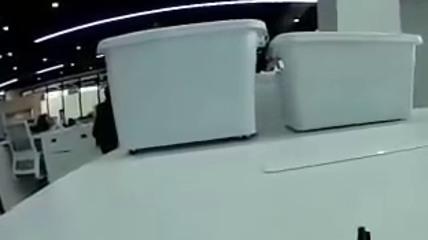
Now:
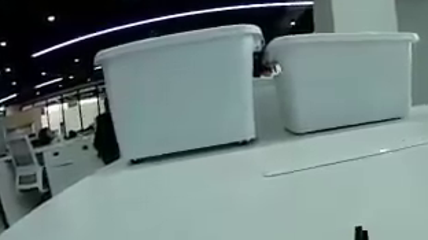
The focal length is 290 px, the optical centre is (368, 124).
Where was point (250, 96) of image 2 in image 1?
[252, 91]
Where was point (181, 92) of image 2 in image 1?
[183, 85]
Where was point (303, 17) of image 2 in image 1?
[307, 14]
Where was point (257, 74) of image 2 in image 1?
[259, 70]
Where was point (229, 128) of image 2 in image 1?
[230, 122]
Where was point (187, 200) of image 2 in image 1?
[185, 194]
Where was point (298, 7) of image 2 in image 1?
[302, 4]
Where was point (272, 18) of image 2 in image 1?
[276, 14]
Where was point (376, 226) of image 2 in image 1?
[377, 227]
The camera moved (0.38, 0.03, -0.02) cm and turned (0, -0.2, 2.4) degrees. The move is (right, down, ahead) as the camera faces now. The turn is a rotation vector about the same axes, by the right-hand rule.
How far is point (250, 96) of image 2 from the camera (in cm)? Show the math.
Same point in image 1: (252, 91)
Lens distortion: too large to triangulate
Depth ≈ 64.1 cm
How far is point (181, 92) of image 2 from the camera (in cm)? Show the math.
Same point in image 1: (183, 85)
Lens distortion: too large to triangulate
Depth ≈ 55.3 cm
